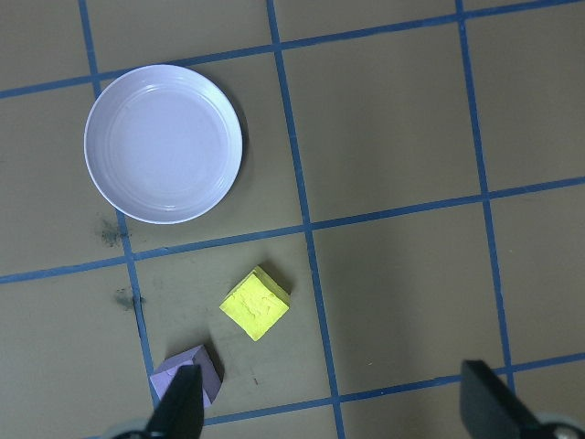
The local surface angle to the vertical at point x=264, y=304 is 87°.
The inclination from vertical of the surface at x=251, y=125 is 90°.
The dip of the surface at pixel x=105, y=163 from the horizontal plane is 29°.
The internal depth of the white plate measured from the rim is 20 mm.
